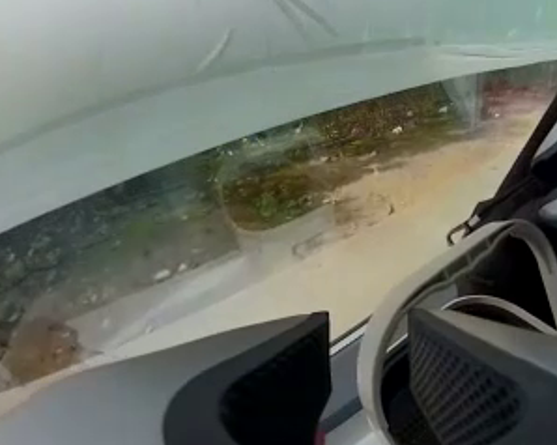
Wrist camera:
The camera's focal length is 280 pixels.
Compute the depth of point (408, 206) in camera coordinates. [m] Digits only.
0.823

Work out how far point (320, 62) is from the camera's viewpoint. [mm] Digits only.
187

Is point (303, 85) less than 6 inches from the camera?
No.

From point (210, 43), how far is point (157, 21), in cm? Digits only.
3.4

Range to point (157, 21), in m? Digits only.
0.142

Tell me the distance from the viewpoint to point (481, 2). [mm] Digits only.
201

